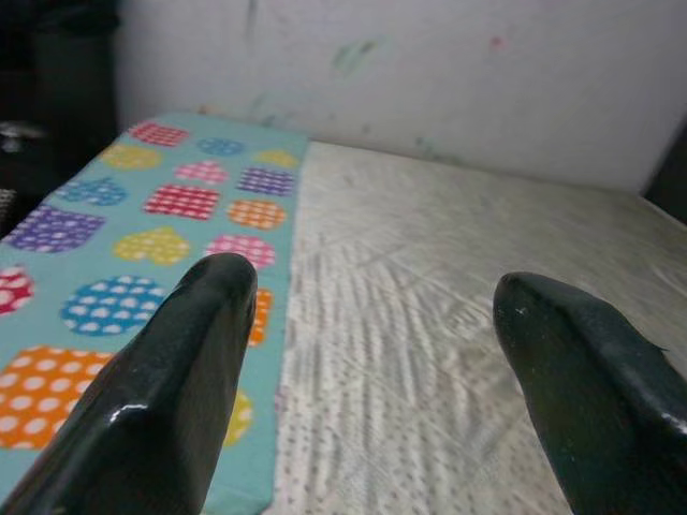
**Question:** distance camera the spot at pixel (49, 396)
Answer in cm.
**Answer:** 47.3 cm

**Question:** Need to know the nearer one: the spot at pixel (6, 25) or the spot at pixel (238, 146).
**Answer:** the spot at pixel (6, 25)

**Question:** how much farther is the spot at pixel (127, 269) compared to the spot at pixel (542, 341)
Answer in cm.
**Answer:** 59.5 cm

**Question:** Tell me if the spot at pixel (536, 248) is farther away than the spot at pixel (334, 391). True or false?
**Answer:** true

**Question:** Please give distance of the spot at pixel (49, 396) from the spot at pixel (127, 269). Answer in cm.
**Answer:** 24.5 cm

